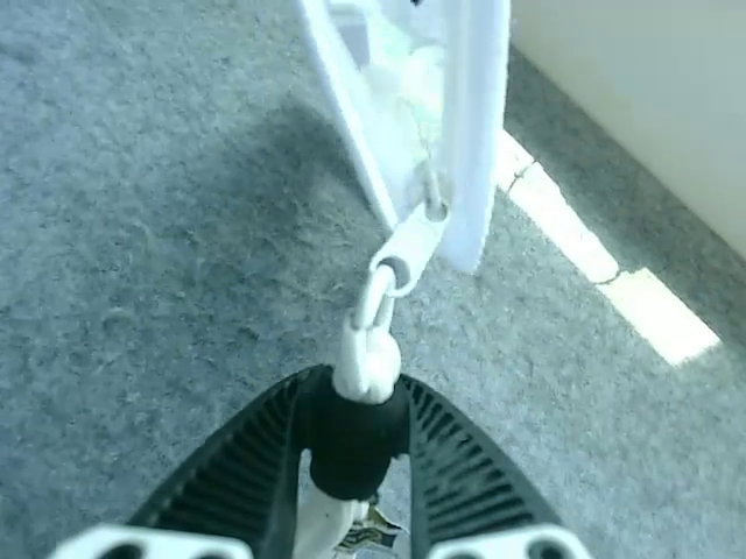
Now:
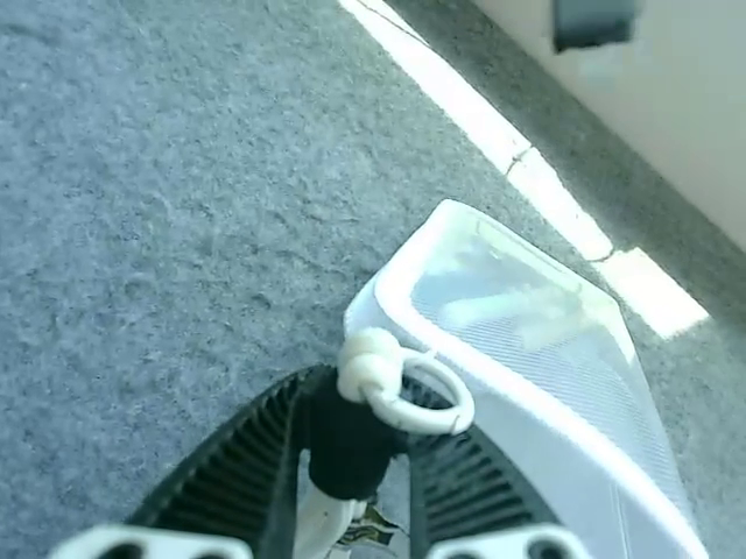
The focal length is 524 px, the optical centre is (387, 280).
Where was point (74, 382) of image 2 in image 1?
[47, 428]
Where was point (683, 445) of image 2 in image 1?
[692, 482]
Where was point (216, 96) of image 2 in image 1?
[202, 115]
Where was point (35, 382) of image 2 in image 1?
[6, 429]
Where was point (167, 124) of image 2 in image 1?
[149, 146]
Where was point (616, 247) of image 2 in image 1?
[622, 268]
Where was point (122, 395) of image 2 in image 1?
[98, 441]
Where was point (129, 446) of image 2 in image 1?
[105, 497]
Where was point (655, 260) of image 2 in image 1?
[663, 280]
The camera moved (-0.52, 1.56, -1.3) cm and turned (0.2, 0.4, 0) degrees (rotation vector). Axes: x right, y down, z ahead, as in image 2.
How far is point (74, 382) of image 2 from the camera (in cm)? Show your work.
Match in image 1: (47, 428)
Lens distortion: small
Corrected for the turn = (47, 428) rotated by (-0.2, -0.4, 0) degrees = (41, 431)
Parallax in y = 431 - 382 = 49 px
Pixels from centre = 431 - 280 = 151 px
Depth = (focal length * move down - pixels from centre * move ahead) / parallax = (524 * 1.56 - 151 * (-1.3)) / 49 = (817.44 - (-196.3)) / 49 = 1013.74 / 49 = 20.7 cm
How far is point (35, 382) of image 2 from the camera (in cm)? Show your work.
Match in image 1: (6, 429)
Lens distortion: small
Corrected for the turn = (6, 429) rotated by (-0.2, -0.4, 0) degrees = (0, 432)
Parallax in y = 432 - 382 = 50 px
Pixels from centre = 432 - 280 = 152 px
Depth = (focal length * move down - pixels from centre * move ahead) / parallax = (524 * 1.56 - 152 * (-1.3)) / 50 = (817.44 - (-197.6)) / 50 = 1015.04 / 50 = 20.3 cm
